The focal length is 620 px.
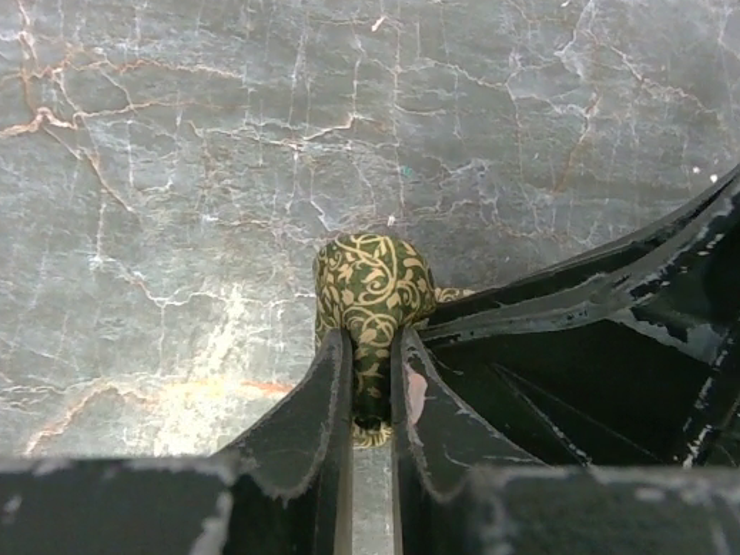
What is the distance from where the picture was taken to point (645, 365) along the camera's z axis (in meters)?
0.113

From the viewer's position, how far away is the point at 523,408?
5.50 inches

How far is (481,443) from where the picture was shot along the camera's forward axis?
8.4cm

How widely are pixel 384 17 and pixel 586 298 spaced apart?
0.483ft

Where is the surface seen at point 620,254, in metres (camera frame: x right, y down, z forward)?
(0.058, -0.005, 0.141)

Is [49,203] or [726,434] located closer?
[726,434]

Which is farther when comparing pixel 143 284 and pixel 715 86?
pixel 715 86

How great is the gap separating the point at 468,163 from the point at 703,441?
0.449 feet

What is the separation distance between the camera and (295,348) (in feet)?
0.687

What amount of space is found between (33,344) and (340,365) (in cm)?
13.4

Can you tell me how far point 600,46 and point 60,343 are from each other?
218 millimetres

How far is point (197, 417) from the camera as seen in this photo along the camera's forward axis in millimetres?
205

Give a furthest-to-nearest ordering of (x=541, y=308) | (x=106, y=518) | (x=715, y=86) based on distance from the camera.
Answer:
(x=715, y=86) > (x=541, y=308) > (x=106, y=518)

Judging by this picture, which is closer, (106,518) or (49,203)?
(106,518)

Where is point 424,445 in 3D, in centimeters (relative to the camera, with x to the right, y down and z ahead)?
(0.7, 2.3, 8.3)

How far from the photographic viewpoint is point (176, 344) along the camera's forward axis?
0.207 metres

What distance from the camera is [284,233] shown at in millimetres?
213

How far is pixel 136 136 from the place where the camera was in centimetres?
21.2

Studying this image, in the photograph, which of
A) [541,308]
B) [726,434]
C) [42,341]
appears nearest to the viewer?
[726,434]

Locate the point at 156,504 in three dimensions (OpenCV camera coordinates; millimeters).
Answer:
(-11, 12, 33)

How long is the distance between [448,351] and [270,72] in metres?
0.123

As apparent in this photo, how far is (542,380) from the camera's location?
0.137 m

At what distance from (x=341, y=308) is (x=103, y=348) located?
0.344ft
